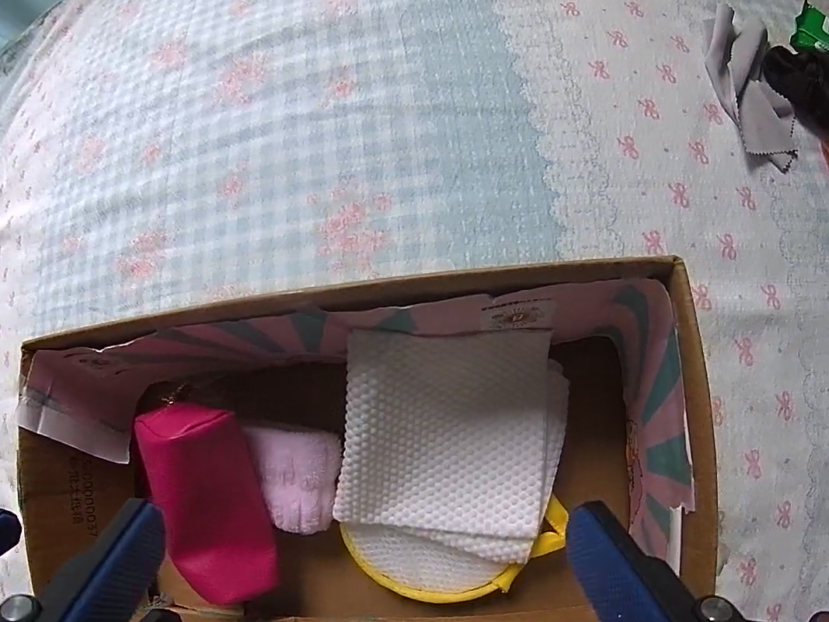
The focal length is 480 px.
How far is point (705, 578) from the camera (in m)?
0.117
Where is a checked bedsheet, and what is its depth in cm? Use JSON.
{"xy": [360, 71], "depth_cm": 28.2}
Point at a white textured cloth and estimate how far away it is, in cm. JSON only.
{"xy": [447, 429], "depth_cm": 21.5}
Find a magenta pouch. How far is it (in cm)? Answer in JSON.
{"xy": [207, 499], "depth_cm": 20.7}
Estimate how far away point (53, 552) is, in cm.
21.7
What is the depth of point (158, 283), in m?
0.315
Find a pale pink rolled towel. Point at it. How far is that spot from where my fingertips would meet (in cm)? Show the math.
Where the fingertips would meet: pixel (365, 503), depth ≈ 12.9 cm
Pale pink rolled towel: pixel (298, 476), depth ≈ 22.5 cm
Ahead = object depth - fingertip depth = 22.5 - 12.9 = 9.6 cm
Right of the fingertips ≈ -3.1 cm
Down from the fingertips ≈ 1.4 cm
Straight-line distance = √(ahead² + right² + down²) = √(9.6² + (-3.1)² + 1.4²) = 10.2 cm
